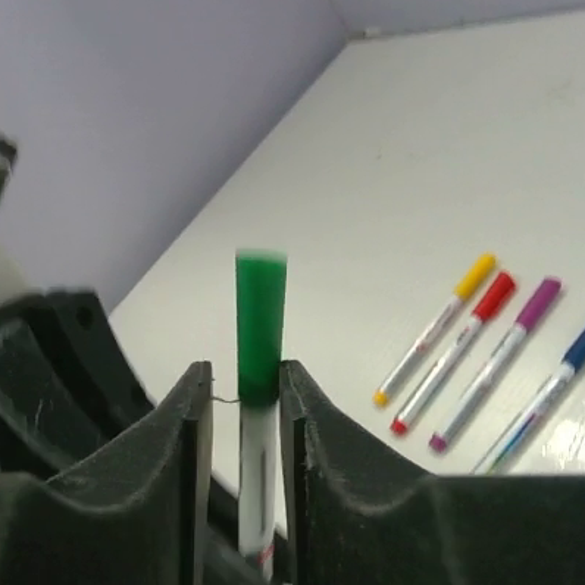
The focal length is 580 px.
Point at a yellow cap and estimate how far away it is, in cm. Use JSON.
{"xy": [476, 275], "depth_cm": 42.8}
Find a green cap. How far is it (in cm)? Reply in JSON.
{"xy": [260, 271], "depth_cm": 14.1}
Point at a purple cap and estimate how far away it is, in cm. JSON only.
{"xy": [541, 297], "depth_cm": 38.3}
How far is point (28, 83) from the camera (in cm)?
64.9
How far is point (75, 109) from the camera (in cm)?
68.6
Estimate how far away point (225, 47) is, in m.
0.767
